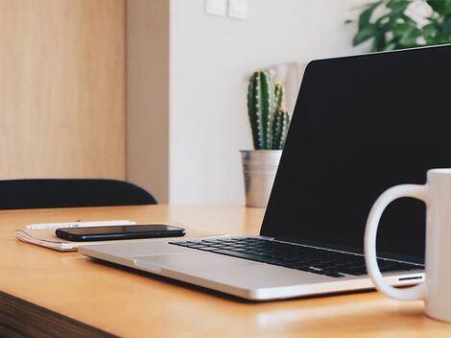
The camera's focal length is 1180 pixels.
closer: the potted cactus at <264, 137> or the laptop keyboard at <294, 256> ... The laptop keyboard.
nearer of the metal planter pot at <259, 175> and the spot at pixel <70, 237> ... The spot at pixel <70, 237>.
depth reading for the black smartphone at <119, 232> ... 1.20 m.
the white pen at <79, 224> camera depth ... 1.29 m.
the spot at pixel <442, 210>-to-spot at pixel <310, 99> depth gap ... 0.35 m.
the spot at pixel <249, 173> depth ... 1.77 m.
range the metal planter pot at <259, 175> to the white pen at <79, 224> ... 0.52 m.
